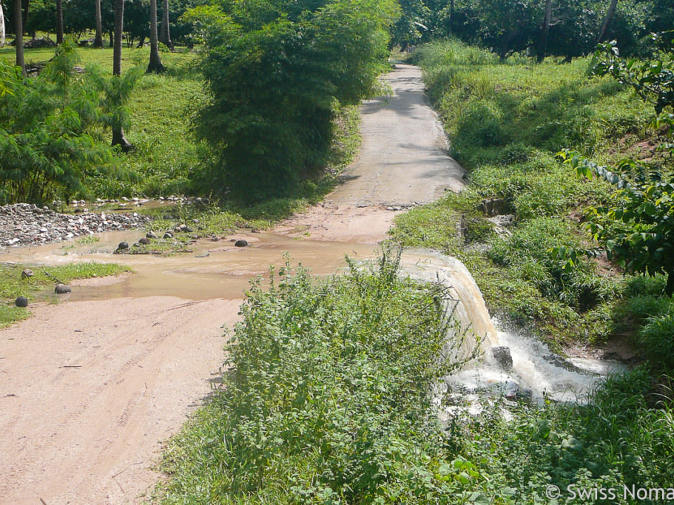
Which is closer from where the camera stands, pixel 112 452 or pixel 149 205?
pixel 112 452

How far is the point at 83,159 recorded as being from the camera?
14.5m

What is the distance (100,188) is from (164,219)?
3.34 m

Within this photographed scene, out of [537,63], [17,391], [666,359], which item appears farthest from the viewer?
[537,63]

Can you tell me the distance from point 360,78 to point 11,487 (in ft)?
46.1

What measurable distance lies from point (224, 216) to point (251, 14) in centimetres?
580

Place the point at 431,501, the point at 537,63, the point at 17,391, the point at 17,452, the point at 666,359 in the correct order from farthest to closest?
the point at 537,63 → the point at 666,359 → the point at 17,391 → the point at 17,452 → the point at 431,501

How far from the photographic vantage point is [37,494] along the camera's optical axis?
14.6ft

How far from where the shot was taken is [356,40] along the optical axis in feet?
53.6

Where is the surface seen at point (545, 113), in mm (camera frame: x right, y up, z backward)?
(6089, 4060, -19792)

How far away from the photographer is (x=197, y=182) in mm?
16750

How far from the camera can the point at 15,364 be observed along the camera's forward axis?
640 centimetres

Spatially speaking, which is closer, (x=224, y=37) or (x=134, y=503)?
(x=134, y=503)

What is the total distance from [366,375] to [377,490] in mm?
1065

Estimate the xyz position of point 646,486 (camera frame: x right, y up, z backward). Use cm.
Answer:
(218, -165, -478)

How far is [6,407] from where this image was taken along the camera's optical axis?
556cm

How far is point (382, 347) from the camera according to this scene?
6008mm

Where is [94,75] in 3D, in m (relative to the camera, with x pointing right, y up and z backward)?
(-6.26, 4.58, -17.40)

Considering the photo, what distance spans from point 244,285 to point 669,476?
19.3 ft

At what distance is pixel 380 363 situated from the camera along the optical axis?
5547mm

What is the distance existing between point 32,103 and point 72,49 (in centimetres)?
267

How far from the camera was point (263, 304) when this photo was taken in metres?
5.91

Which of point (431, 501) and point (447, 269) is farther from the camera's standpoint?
point (447, 269)
